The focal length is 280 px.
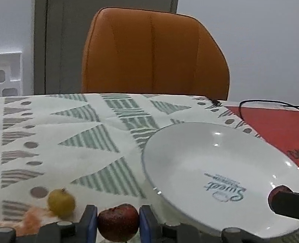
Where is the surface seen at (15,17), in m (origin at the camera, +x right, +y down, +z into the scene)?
(-0.734, -0.605, 1.336)

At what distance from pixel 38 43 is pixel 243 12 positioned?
1.110 m

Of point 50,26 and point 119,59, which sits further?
point 50,26

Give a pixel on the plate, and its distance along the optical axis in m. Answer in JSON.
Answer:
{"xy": [196, 166], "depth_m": 0.331}

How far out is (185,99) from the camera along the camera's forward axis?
0.543 m

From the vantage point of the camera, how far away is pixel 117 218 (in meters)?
0.124

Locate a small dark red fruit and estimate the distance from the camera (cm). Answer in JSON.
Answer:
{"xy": [117, 221], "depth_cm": 12.3}

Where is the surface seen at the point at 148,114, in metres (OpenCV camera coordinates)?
(-0.002, -0.011, 0.437)

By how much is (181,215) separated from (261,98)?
3.207 ft

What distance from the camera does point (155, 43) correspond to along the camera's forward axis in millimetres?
785

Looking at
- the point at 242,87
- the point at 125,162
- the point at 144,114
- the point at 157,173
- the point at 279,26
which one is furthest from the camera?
the point at 242,87

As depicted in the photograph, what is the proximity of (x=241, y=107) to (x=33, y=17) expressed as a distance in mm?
1288

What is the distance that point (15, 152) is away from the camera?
298 mm

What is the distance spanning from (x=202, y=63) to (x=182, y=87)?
9.8 cm

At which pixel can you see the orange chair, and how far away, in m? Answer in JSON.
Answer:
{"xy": [154, 55], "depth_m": 0.791}

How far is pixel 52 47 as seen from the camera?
1498 mm

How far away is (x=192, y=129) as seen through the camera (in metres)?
0.356

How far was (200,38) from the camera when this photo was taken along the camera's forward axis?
0.815 meters

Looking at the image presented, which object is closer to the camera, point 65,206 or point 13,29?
point 65,206

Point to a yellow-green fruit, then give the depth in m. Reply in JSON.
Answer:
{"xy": [61, 202], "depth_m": 0.224}

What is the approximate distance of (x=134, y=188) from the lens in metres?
0.280
